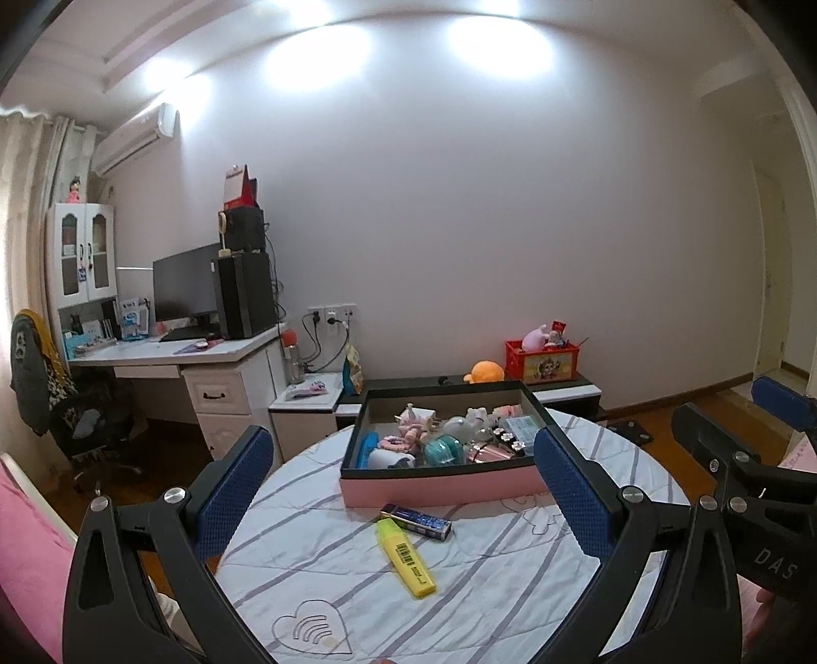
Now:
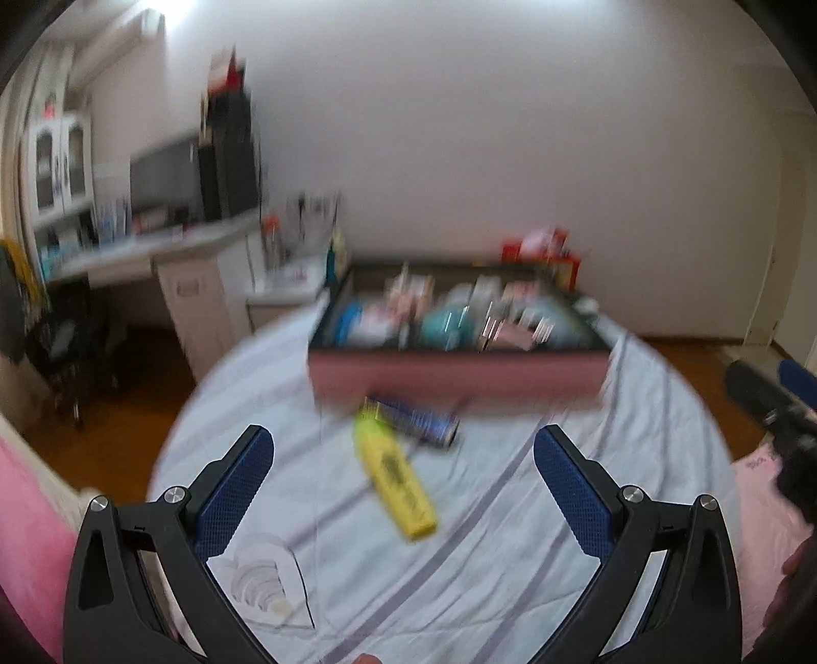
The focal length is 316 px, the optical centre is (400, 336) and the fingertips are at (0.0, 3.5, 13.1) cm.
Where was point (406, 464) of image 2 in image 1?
[414, 548]
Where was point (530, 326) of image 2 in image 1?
[510, 441]
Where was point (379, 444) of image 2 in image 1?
[394, 535]
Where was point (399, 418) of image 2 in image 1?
[408, 521]
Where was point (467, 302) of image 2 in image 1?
[461, 426]
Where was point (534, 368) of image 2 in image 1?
[512, 476]
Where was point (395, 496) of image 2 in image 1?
[407, 569]
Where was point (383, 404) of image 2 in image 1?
[396, 514]
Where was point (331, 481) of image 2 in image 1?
[362, 564]
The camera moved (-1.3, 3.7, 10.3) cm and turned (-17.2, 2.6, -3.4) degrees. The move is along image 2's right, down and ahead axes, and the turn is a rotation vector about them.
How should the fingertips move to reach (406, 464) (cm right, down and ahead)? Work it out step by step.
In image 1: (414, 548)
Lens distortion: too large to triangulate
Depth by eye ≈ 19.8 cm
Right of the camera ≈ 0.4 cm
Down from the camera ≈ 8.5 cm
From the fingertips = (right, down, depth) - fingertips = (0.4, 8.5, 19.8) - (0.0, 3.5, 13.1) = (0.4, 5.0, 6.7) cm
Between the fingers? no
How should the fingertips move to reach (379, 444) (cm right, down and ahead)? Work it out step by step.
In image 1: (394, 535)
Lens distortion: too large to triangulate
Depth by eye ≈ 21.0 cm
Right of the camera ≈ -1.5 cm
Down from the camera ≈ 7.5 cm
From the fingertips = (right, down, depth) - fingertips = (-1.5, 7.5, 21.0) - (0.0, 3.5, 13.1) = (-1.5, 4.0, 7.9) cm
Between the fingers? no
